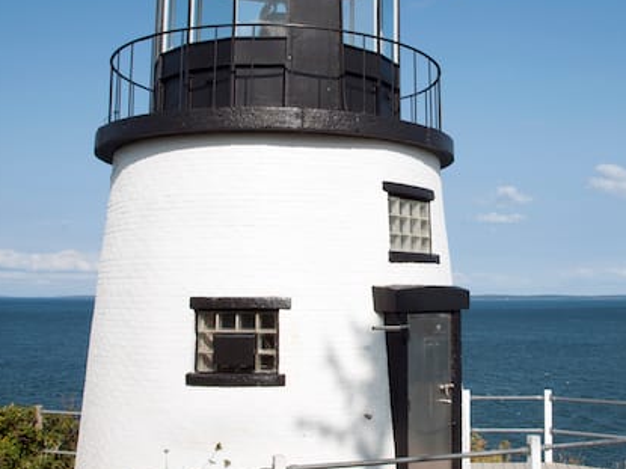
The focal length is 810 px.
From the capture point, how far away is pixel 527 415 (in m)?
35.9

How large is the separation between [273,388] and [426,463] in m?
2.52

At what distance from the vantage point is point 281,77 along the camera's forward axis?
33.1ft

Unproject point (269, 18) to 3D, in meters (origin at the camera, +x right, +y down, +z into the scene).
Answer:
(-0.56, -2.80, 10.43)

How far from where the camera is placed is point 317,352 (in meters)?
9.68

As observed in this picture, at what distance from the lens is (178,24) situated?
35.7 feet

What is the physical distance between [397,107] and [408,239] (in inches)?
73.2

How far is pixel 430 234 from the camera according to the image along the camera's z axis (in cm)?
1105

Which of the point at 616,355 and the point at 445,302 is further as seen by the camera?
the point at 616,355

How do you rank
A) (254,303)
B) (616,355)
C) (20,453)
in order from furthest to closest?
(616,355) > (20,453) > (254,303)

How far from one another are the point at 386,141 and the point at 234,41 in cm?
228

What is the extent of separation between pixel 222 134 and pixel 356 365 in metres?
3.23

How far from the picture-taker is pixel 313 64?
1015 cm

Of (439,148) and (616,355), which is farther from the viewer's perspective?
(616,355)

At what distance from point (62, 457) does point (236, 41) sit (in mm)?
8271

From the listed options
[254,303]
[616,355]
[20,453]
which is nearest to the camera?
[254,303]

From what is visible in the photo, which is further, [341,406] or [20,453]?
[20,453]

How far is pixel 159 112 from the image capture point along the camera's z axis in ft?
33.6

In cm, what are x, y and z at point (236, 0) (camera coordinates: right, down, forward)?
(-94, -290, 1003)

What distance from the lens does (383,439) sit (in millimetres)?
10010

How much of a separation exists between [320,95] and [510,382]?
43.9 m

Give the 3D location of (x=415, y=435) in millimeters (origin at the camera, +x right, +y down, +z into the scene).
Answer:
(1338, 2586, 10508)

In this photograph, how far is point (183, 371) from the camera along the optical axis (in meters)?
9.79
